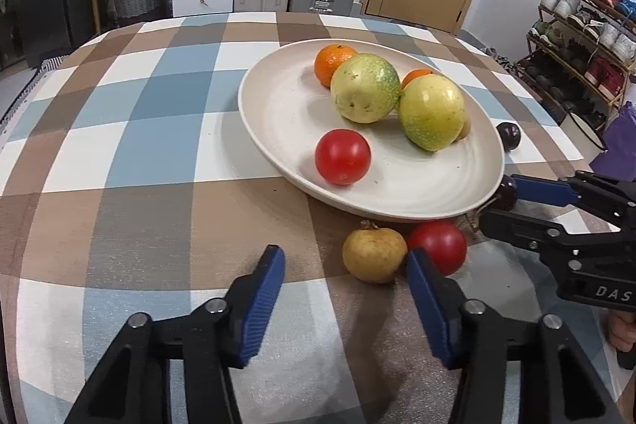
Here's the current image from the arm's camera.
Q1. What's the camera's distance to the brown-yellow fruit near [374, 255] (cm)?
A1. The brown-yellow fruit near [374, 255] sits about 12.1 centimetres away.

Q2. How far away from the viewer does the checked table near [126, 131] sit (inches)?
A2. Somewhere near 6.3 inches.

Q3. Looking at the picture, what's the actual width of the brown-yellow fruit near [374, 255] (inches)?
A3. About 1.2 inches.

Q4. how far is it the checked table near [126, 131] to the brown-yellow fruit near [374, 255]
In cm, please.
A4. Roughly 19.4 centimetres in a straight line.

